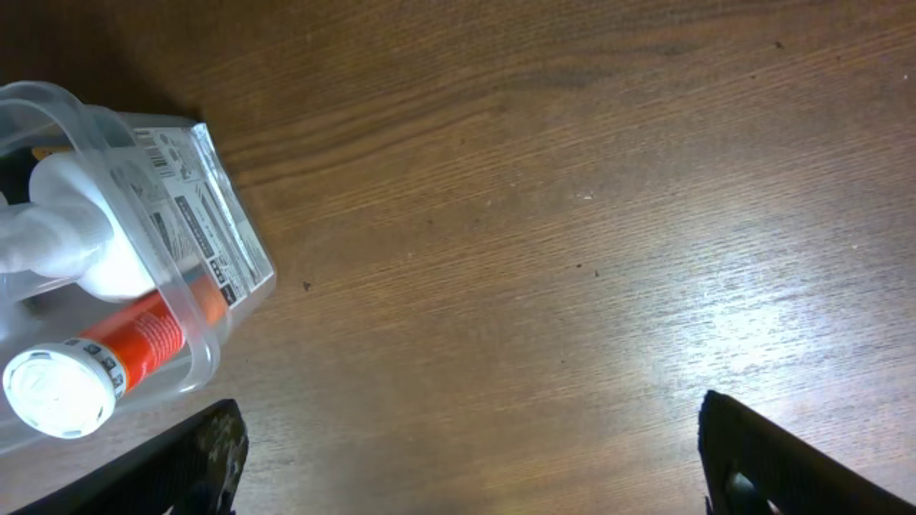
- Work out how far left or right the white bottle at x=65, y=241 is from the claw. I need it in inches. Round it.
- For the white bottle at x=65, y=241: 5 inches left.
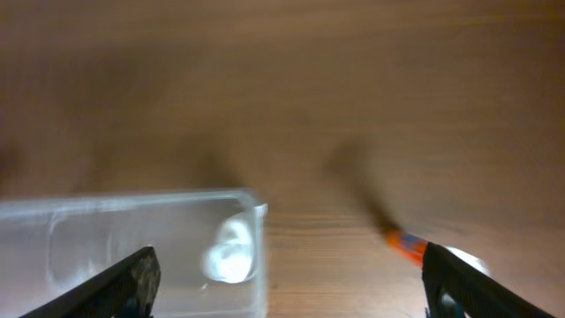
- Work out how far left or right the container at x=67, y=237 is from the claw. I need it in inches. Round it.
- For the container at x=67, y=237: 11 inches left.
